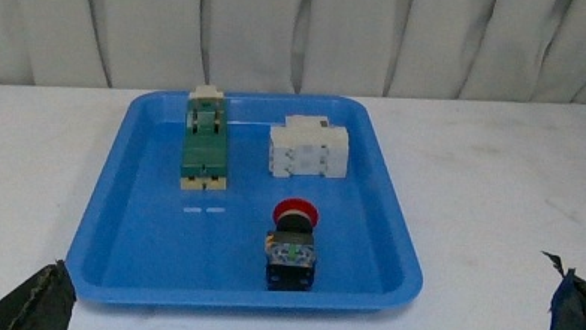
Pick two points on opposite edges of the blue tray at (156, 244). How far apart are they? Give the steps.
Actual span: about 25.9 cm
Opposite edges: (92, 197), (398, 205)
Span in pixels = sqrt((398 - 92)^2 + (205 - 197)^2) = 306 px
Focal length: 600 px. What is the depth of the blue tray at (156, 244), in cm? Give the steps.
Distance = focal length * actual span / span in pixels = 600 * 25.9 / 306 = 50.8 cm
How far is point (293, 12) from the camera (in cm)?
68.0
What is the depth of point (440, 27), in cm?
69.8
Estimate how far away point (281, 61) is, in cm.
71.7
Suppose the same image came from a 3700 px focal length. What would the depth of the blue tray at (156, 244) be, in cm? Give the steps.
Distance = focal length * actual span / span in pixels = 3700 * 25.9 / 306 = 313.2 cm
